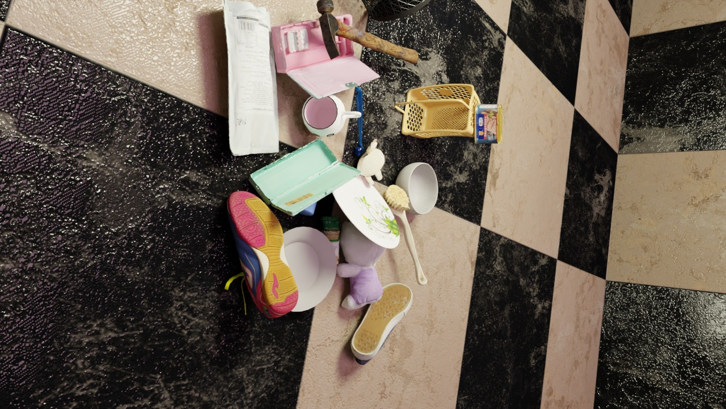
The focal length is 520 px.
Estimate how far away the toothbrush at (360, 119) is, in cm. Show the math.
Edges: (359, 86), (358, 156)
Physical size parallel to the image plane ≈ 15.4 cm
Apparent size = √((359 - 358)² + (156 - 86)²) = 70 px
Depth = focal length · physical size / apparent size = 520 · 15.4 / 70 = 114.4 cm
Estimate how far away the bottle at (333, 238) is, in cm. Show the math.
Edges: (333, 216), (338, 262)
Physical size parallel to the image plane ≈ 10.1 cm
Apparent size = √((338 - 333)² + (262 - 216)²) = 46 px
Depth = focal length · physical size / apparent size = 520 · 10.1 / 46 = 114.2 cm
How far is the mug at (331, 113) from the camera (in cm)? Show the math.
Edges: (302, 115), (361, 115)
Physical size parallel to the image plane ≈ 12.3 cm
Apparent size = 361 - 302 = 59 px
Depth = focal length · physical size / apparent size = 520 · 12.3 / 59 = 108.4 cm
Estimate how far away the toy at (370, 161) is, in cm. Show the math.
Edges: (373, 140), (373, 184)
Physical size parallel to the image plane ≈ 10.4 cm
Apparent size = 184 - 140 = 44 px
Depth = focal length · physical size / apparent size = 520 · 10.4 / 44 = 122.9 cm
